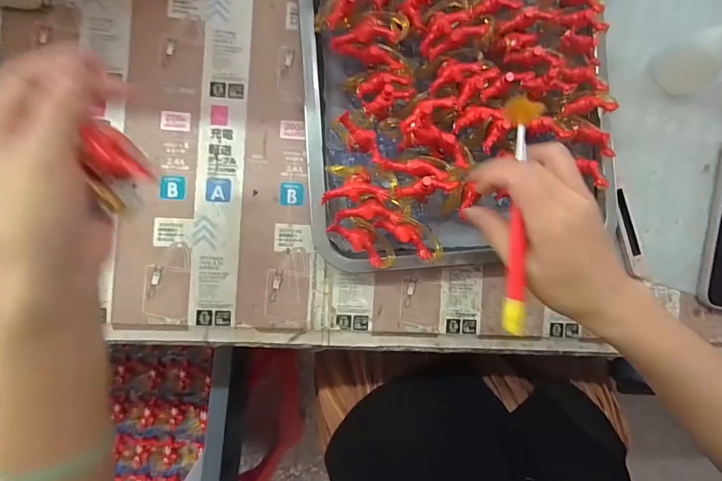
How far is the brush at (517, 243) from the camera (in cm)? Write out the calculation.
Opposite edges: (525, 96), (520, 335)
Real size across the view ≈ 14.7 cm
Size in pixels = √((525 - 520)² + (335 - 96)²) = 239 px
Focal length ≈ 390 px
Depth = focal length × real size / size in pixels = 390 × 14.7 / 239 = 24.0 cm
